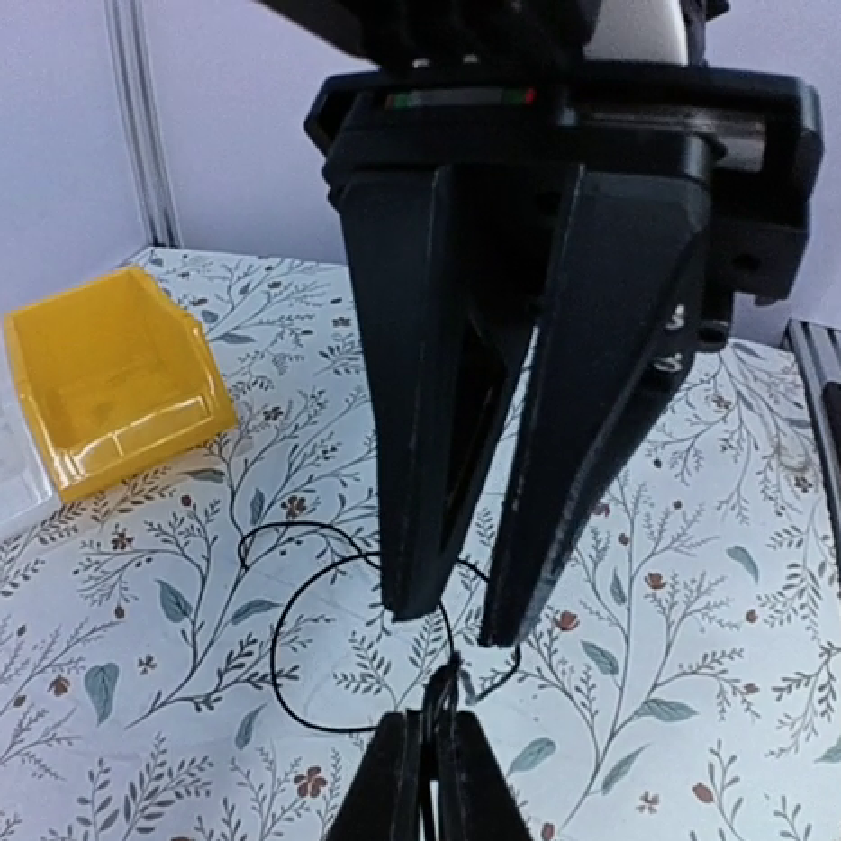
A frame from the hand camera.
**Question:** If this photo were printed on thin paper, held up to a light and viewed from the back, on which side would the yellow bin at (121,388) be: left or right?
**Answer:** right

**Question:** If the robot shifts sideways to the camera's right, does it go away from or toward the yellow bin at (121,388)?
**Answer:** away from

